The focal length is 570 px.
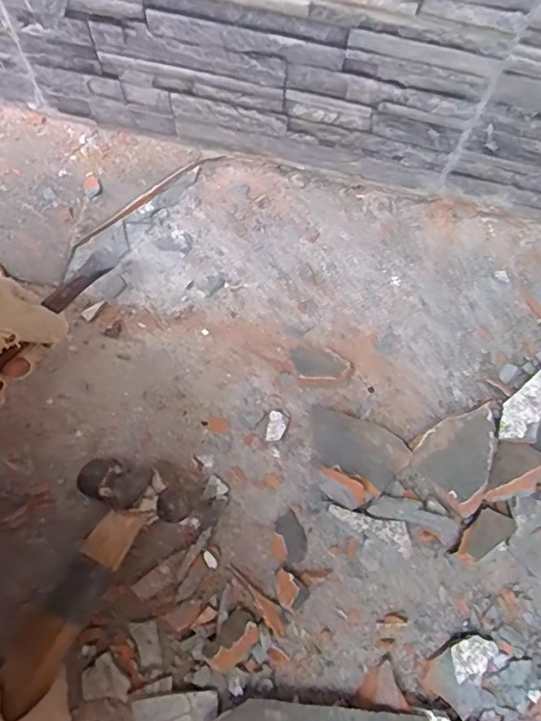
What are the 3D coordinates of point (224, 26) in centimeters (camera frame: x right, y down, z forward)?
(-3.5, -25.8, 44.2)

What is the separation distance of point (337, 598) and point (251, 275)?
308 mm

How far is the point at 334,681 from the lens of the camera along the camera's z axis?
0.468 m

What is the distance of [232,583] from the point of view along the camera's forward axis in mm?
488

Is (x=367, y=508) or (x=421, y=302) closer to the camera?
(x=367, y=508)

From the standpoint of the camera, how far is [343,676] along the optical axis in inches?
18.43

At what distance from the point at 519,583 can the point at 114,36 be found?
57.0cm

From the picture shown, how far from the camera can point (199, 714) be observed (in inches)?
17.56

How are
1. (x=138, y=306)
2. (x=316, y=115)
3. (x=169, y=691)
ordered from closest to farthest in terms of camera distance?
1. (x=169, y=691)
2. (x=316, y=115)
3. (x=138, y=306)

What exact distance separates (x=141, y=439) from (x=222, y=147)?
299 millimetres

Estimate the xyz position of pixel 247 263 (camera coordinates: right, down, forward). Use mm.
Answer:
(-24, -98, 574)

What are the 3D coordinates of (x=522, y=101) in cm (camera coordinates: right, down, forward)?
(19.4, -20.0, 44.1)

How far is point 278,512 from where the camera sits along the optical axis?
1.670 feet

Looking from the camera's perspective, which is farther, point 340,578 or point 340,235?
point 340,235

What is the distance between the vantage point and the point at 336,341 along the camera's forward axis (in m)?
0.556

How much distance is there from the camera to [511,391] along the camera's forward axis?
52.4cm

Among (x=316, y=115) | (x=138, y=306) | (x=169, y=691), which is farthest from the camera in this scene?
(x=138, y=306)

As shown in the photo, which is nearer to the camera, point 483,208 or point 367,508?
point 367,508

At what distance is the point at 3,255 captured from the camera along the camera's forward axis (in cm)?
55.2

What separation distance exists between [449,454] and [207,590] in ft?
0.799

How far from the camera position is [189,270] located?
57.0 cm

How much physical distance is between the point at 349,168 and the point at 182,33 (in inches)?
7.67

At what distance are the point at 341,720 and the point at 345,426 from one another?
0.228 m
